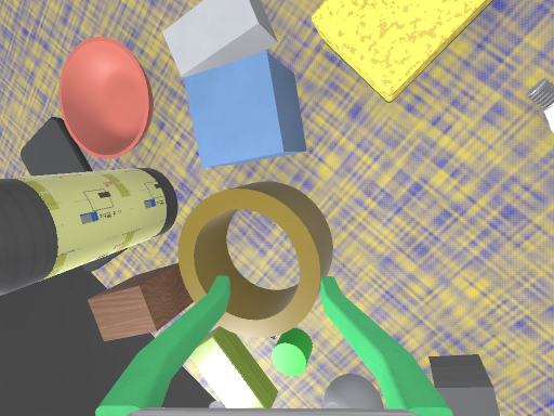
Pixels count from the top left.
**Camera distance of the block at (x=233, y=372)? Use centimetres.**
25.2 cm.

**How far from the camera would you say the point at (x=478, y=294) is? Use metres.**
0.205 m.

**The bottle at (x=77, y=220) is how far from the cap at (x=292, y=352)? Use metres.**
0.172 m.

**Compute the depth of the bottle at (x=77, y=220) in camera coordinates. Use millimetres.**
183 mm.

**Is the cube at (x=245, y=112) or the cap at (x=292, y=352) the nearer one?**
The cube.

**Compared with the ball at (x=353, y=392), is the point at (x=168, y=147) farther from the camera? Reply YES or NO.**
YES.

